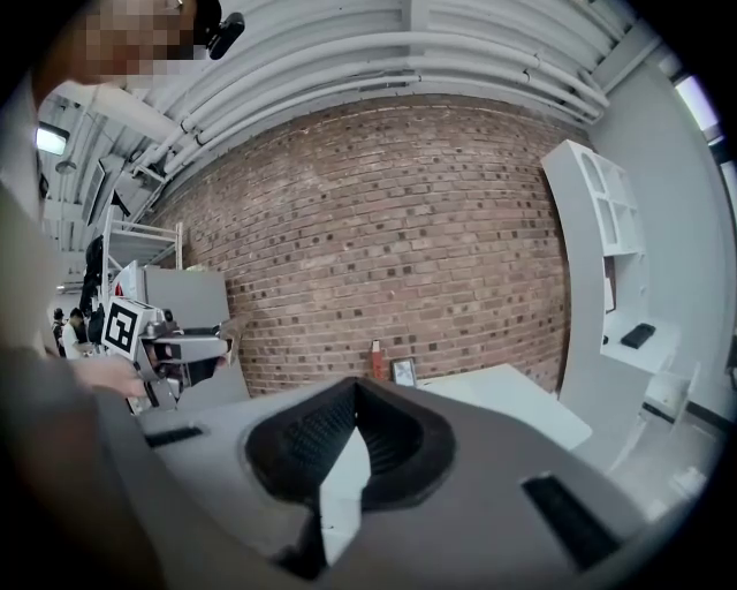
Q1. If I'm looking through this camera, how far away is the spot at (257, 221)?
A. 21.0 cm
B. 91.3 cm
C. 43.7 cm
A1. B.

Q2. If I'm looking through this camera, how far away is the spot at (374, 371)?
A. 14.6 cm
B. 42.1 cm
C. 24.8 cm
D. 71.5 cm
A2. D.

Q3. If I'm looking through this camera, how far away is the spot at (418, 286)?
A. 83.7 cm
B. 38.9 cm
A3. A.

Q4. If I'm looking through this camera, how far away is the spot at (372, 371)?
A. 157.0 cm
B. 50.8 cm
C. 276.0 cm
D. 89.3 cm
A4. D.

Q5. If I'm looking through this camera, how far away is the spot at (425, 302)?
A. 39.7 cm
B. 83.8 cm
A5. B.

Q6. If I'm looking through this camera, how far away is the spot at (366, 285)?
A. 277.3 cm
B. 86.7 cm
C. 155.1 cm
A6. B.

